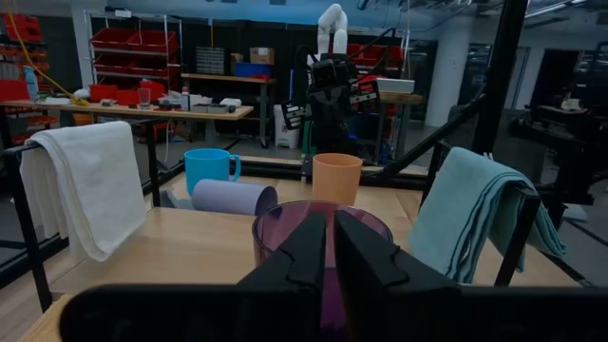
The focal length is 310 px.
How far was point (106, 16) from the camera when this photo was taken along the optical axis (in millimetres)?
4758

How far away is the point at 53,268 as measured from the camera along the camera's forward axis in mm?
324

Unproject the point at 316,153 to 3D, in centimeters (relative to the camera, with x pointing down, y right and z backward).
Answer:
(-5.0, 2.6, -75.3)

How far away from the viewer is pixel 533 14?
175.81 inches

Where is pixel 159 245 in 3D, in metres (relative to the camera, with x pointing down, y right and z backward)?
(0.085, -0.175, -0.365)

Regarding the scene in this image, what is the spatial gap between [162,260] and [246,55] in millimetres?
5480

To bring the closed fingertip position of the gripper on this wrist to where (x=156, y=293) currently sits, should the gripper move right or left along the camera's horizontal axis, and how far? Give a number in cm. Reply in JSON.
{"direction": "left", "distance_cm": 2.7}

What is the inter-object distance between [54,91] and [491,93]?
3757mm

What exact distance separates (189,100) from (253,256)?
2.58 meters

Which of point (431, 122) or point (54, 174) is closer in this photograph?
point (54, 174)

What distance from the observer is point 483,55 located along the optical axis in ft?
15.70

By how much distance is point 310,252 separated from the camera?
7.3cm

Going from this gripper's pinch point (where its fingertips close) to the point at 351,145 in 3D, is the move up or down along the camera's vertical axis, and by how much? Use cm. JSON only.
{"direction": "up", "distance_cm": 8.8}

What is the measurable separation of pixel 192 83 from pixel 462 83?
4.51 meters

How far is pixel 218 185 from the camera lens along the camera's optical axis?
52.2 cm

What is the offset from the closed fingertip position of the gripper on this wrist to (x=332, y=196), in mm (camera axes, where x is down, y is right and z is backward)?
(16, 30, -373)

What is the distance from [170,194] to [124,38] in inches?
220.32

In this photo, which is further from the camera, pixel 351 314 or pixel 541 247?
pixel 541 247

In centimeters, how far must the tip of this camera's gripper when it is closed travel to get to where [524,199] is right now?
20.4

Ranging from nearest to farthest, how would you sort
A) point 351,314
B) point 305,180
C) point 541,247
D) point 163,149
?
point 351,314
point 541,247
point 305,180
point 163,149

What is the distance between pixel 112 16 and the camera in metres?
4.78

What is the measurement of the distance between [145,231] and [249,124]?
5.38 m

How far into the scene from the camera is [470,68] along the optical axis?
4.86m

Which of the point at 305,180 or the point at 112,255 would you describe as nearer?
the point at 112,255

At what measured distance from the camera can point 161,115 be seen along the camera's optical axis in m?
2.31

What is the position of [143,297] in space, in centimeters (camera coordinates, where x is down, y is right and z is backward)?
(1.4, -1.8, -3.4)

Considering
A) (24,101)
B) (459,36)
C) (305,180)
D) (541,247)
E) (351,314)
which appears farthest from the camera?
(459,36)
